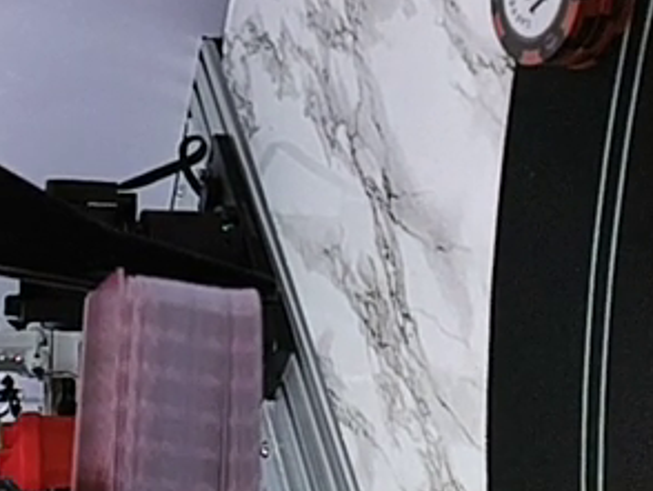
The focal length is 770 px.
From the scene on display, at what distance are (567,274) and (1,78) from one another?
55.8 cm

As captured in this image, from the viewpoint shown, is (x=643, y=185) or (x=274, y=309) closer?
(x=643, y=185)

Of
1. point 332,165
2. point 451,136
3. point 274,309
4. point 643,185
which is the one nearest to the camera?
point 643,185

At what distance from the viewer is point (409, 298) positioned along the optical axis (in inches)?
11.27

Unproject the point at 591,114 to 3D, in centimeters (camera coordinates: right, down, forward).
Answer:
(7.0, -3.2, 19.0)

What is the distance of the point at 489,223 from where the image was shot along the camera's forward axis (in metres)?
0.239

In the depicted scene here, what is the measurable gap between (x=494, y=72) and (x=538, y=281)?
0.069m

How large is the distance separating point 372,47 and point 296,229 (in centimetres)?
11.8

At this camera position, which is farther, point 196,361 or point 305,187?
point 305,187

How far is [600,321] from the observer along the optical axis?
18.7 cm

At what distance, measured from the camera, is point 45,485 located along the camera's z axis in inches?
30.23

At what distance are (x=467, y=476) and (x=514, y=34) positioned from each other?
14.0 cm

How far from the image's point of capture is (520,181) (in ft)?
0.722

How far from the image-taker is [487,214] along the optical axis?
9.48 inches

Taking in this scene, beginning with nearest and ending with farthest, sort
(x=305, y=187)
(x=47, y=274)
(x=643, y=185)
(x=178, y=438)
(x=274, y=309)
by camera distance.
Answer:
(x=178, y=438) → (x=47, y=274) → (x=643, y=185) → (x=305, y=187) → (x=274, y=309)

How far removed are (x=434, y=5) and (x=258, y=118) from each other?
0.217 metres

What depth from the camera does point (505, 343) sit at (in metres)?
0.226

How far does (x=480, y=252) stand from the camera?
0.244 metres

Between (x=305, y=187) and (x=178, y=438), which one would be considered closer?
(x=178, y=438)

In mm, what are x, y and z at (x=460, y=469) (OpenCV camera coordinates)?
(46, 75, 249)

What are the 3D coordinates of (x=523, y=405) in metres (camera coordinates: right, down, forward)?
(0.058, 0.047, 0.216)

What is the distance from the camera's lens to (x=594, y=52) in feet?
0.594

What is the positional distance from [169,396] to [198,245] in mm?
392
